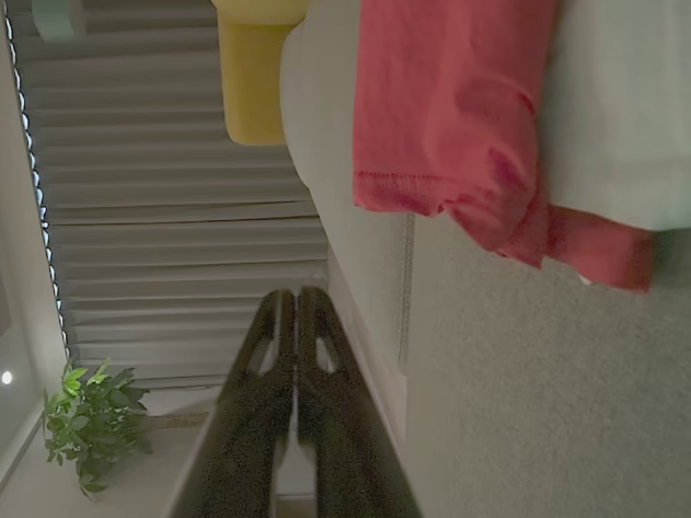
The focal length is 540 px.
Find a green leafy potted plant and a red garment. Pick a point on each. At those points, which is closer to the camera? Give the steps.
Green leafy potted plant: at (94, 421), depth ≈ 338.1 cm
Red garment: at (455, 44), depth ≈ 16.3 cm
Depths: 16.3 < 338.1
Closer: red garment
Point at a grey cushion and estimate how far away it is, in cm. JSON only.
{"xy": [686, 426], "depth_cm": 14.3}
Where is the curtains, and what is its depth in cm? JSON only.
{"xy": [158, 186], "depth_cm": 375.6}
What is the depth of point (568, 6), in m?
0.14
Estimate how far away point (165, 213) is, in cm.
382.0
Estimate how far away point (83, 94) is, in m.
3.53
